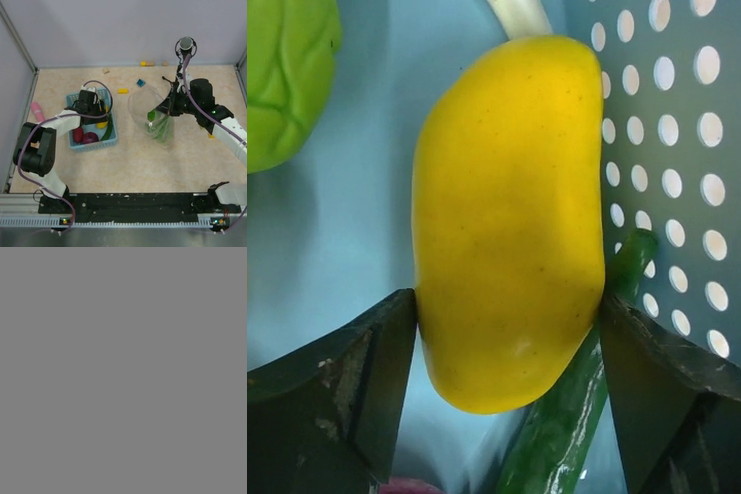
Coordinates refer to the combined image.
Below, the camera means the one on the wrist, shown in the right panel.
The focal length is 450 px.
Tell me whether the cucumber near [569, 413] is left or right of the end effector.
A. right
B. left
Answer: A
